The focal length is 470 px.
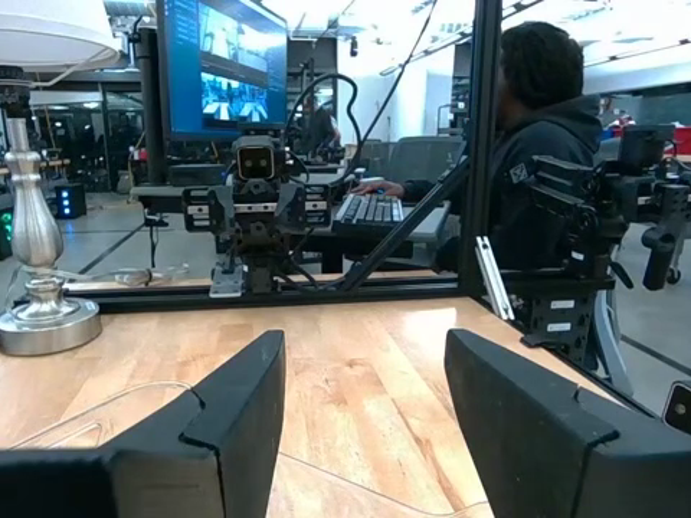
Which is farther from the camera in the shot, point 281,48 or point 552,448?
point 281,48

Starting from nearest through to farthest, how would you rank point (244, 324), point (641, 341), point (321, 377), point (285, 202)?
point (321, 377) → point (285, 202) → point (244, 324) → point (641, 341)

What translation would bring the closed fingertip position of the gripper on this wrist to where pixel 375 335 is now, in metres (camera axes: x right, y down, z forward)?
(0.036, 0.086, 0.539)

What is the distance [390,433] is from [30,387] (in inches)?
15.31

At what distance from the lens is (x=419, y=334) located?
2.157ft

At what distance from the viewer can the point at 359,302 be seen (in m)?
0.775

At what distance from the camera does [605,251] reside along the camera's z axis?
0.859 metres

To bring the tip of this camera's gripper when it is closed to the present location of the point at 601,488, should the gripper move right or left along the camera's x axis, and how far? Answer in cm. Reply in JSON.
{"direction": "right", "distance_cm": 2.7}

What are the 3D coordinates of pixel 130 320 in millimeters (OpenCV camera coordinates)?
(-324, 92, 683)

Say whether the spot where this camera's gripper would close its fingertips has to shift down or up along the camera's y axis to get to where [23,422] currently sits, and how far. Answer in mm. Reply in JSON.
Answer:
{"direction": "down", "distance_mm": 136}

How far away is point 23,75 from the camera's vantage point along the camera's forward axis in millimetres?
531

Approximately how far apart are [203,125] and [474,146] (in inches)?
28.20

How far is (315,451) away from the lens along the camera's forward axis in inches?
15.83

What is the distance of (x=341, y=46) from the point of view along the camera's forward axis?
5.307 meters

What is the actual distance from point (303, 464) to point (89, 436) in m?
0.199

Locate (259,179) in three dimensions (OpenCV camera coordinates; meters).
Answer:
(-0.109, -0.100, 0.584)

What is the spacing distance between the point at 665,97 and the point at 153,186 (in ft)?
17.991

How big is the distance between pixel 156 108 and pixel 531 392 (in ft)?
4.085

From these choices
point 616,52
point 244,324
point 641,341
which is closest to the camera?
point 244,324

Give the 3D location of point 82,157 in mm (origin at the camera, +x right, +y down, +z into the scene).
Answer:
(-3057, -1180, 5253)

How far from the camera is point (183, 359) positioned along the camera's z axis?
0.565 metres

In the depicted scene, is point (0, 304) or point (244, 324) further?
point (0, 304)

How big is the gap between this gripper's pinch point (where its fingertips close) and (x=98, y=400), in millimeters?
457

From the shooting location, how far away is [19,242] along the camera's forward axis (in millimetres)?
564

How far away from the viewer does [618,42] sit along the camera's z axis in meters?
5.056

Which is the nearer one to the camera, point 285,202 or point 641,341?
point 285,202

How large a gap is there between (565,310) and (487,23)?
1.642ft
